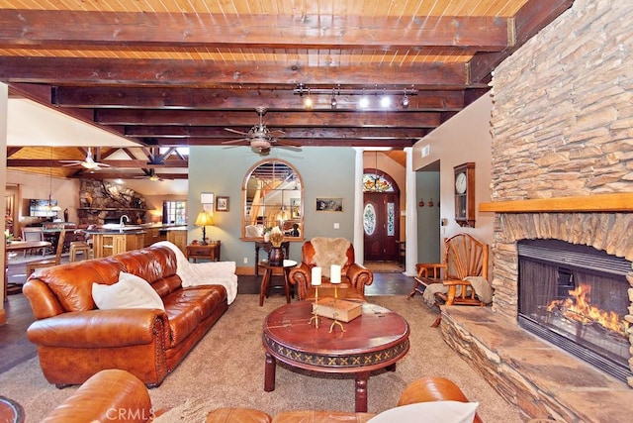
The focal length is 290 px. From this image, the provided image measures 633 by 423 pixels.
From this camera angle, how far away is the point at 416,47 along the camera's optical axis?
2547 millimetres

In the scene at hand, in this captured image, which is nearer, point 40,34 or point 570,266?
point 570,266

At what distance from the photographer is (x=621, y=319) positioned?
1.76 m

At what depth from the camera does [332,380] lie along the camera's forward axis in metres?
2.28

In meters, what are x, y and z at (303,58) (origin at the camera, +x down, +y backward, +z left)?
(-1.66, -3.18, 0.15)

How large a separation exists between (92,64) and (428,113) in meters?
4.63

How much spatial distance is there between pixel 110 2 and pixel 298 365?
3.13m

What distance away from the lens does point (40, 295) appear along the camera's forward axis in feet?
7.07

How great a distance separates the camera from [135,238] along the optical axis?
670 centimetres

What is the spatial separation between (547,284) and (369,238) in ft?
20.5

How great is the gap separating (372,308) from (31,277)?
2.69 m

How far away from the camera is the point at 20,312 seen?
379 centimetres

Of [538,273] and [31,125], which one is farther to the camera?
[31,125]

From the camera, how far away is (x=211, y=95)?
4.02 metres

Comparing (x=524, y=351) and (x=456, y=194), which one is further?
(x=456, y=194)

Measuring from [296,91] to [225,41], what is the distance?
107cm

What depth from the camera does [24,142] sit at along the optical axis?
534 centimetres

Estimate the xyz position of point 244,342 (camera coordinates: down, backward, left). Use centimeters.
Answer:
(132, -295, 73)

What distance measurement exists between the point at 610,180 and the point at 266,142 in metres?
3.40

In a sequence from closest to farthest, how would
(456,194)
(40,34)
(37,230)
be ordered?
(40,34) < (456,194) < (37,230)

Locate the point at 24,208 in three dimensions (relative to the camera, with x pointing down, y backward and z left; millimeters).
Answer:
(-97, -9547, 9557)

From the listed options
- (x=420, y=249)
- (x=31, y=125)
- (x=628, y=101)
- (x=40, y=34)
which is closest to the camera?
(x=628, y=101)

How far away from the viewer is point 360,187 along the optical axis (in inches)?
249
